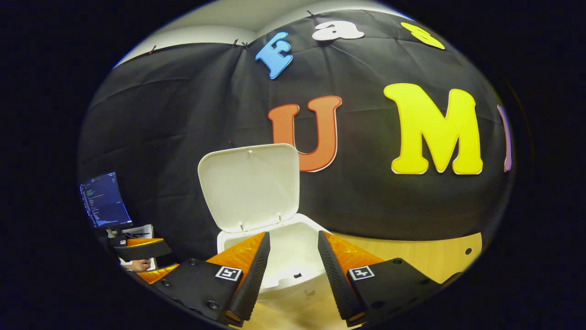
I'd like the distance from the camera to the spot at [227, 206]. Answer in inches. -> 10.0
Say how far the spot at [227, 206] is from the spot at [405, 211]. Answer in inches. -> 20.9
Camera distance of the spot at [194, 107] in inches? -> 22.2
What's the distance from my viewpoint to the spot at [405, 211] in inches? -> 14.9
